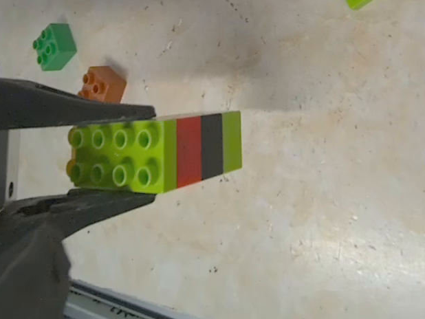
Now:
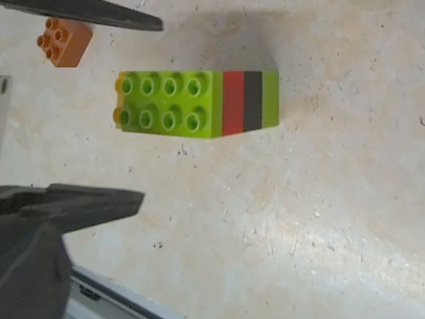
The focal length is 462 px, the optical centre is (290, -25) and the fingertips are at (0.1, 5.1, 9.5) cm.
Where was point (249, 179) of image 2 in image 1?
[289, 194]
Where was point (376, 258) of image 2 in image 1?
[414, 249]
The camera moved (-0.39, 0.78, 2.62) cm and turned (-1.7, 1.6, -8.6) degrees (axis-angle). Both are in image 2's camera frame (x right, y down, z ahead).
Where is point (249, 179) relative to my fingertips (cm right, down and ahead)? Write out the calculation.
In image 1: (289, 194)
Lens distortion: small
With the camera's turn undone = (289, 194) rotated by (1.7, -1.6, 8.6) degrees = (245, 174)
Disparity in y = 174 − 179 = -5 px, too small to triangulate
Estimated depth ≈ 29.1 cm
Right of the camera ≈ -2.5 cm
Down from the camera ≈ 11.9 cm
From the fingertips = (right, down, depth) − fingertips = (-2.5, 11.9, 29.1) − (0.1, 5.1, 9.5) = (-2.6, 6.8, 19.6) cm
Between the fingers? no
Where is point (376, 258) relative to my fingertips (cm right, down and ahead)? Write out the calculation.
In image 1: (414, 249)
Lens distortion: small, but non-square pixels can throw off triangulation
Estimated depth ≈ 24.7 cm
Right of the camera ≈ 4.6 cm
Down from the camera ≈ 14.0 cm
From the fingertips = (right, down, depth) − fingertips = (4.6, 14.0, 24.7) − (0.1, 5.1, 9.5) = (4.5, 8.9, 15.2) cm
Between the fingers? no
